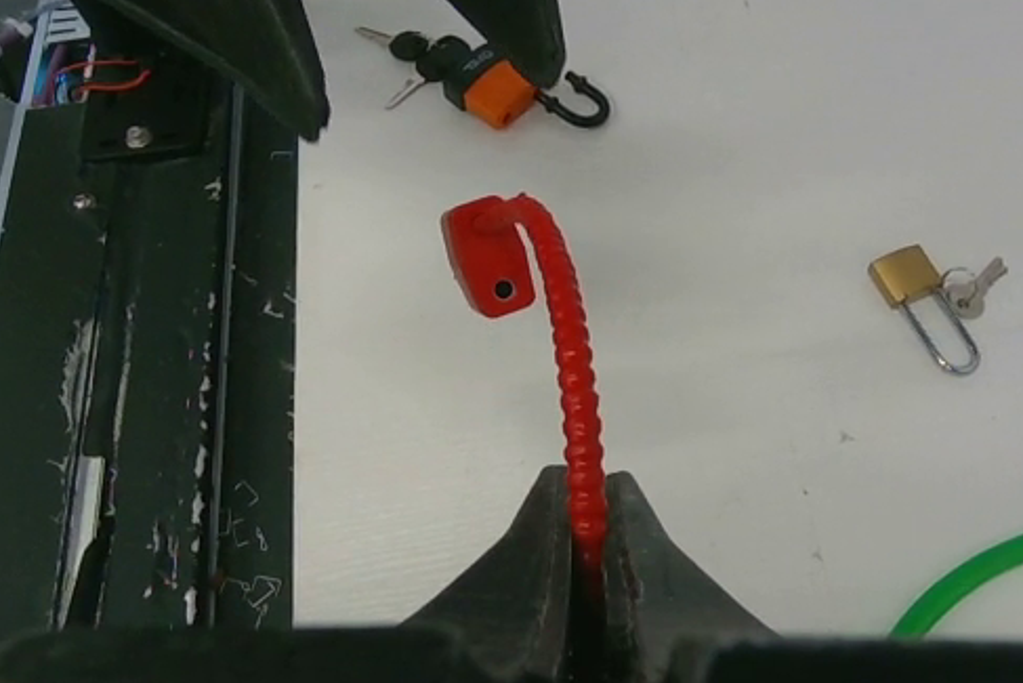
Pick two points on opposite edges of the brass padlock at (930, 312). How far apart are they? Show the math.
Real span ≈ 7.3 cm
Opposite edges: (891, 254), (970, 373)
Span in pixels = √((970 − 891)² + (373 − 254)²) = 143 px
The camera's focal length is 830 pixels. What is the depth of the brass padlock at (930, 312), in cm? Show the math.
Distance = focal length × real span ÷ span in pixels = 830 × 7.3 ÷ 143 = 42.4 cm
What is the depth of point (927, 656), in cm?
3.4
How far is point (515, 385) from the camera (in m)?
0.413
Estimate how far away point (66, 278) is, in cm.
44.1
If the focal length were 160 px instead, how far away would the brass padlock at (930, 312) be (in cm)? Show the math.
Distance = focal length × real span ÷ span in pixels = 160 × 7.3 ÷ 143 = 8.2 cm
